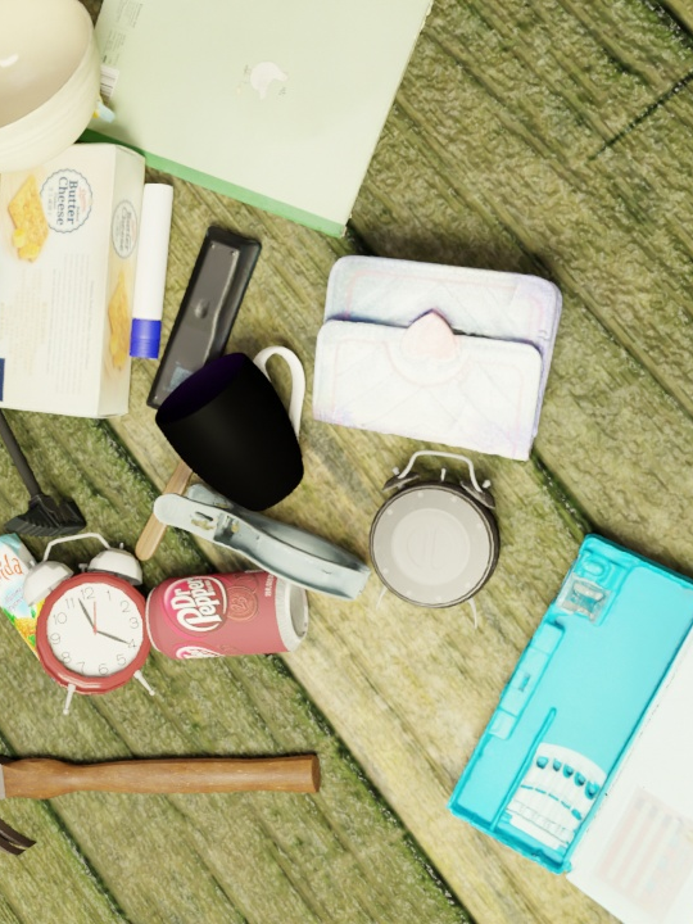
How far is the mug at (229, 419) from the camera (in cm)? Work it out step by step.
Edges: (262, 350), (262, 510)
Physical size ≈ 11.9 cm
Apparent size = 510 - 350 = 160 px
Focal length ≈ 1180 px
Depth = focal length * physical size / apparent size = 1180 * 11.9 / 160 = 87.8 cm
